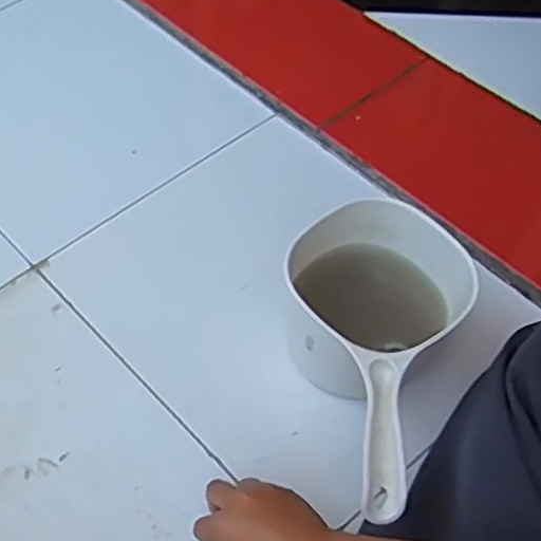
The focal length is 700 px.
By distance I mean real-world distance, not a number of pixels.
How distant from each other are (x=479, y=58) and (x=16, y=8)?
24.28 inches

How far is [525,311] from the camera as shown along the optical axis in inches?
29.98

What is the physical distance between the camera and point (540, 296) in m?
0.751

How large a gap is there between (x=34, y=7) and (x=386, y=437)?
0.772 m

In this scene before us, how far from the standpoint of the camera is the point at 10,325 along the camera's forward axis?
661mm

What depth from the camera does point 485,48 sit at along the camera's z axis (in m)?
0.987

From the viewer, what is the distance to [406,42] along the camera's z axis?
3.213 feet

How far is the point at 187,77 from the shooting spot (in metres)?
0.904

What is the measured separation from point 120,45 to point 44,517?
62.4 centimetres

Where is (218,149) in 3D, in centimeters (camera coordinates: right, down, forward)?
(-6.7, -14.3, 87.1)

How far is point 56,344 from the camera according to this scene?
65.5 centimetres

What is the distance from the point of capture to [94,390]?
2.074 feet

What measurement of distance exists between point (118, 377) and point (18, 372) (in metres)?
0.097

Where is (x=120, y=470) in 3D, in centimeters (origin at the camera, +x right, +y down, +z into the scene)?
(-13.2, 17.7, 59.0)

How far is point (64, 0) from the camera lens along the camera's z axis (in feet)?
3.220

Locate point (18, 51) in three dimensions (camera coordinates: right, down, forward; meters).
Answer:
(-0.334, -0.287, 0.921)

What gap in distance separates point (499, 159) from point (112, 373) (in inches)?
20.76
